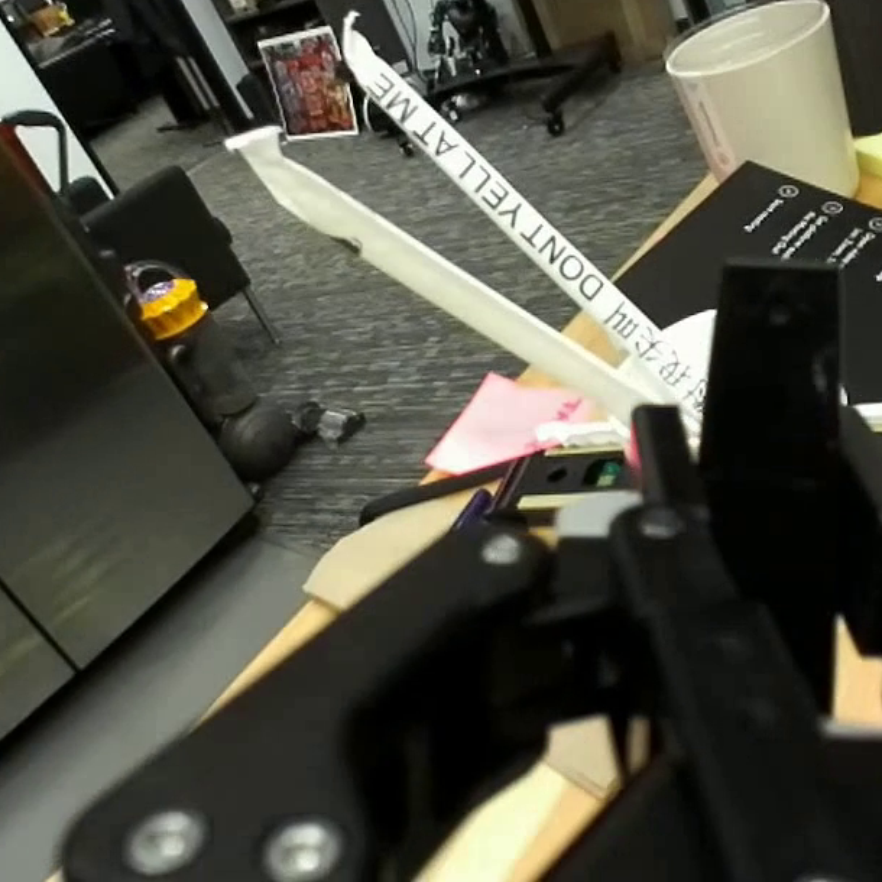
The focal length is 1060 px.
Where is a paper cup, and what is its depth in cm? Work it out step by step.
Position in the image: (751, 67)
Edge pixels: (689, 118), (841, 91)
Size in the image = sqrt((841 - 689)**2 + (118 - 91)**2) = 154 px
True size ~ 9.2 cm
Depth = focal length * true size / size in the image = 1060 * 9.2 / 154 = 63.3 cm
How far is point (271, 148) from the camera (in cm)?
27.2
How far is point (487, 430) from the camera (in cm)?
61.2
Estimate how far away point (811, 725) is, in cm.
8.6
